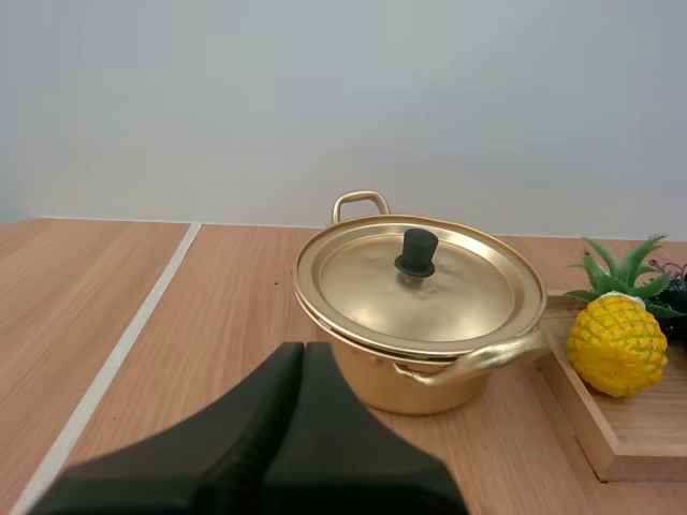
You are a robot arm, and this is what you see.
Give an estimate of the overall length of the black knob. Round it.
3 cm.
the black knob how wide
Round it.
2 cm.
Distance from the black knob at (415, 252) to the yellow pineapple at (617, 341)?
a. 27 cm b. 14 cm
b
